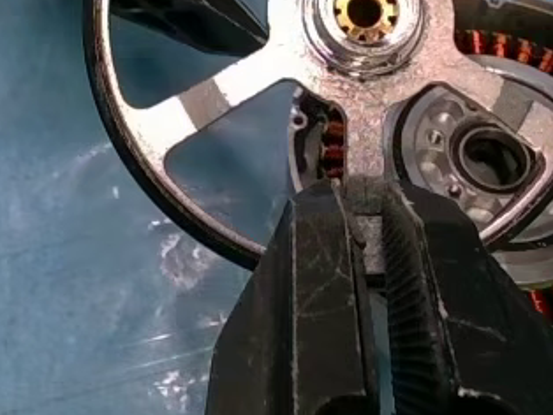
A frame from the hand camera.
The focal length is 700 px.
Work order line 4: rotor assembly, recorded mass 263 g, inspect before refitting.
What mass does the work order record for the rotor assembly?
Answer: The work order records a mass of 263 g.
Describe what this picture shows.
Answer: A black gripper reaches toward a spoked metal wheel-like part with a toothed brass-coloured center, with motor parts beneath it on a scuffed blue surface.
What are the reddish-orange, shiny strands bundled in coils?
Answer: Copper wire windings
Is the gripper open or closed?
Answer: The gripper is nearly closed, with only a narrow gap between its jaws.
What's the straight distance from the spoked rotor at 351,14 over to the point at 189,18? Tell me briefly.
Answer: About 5.9 cm.
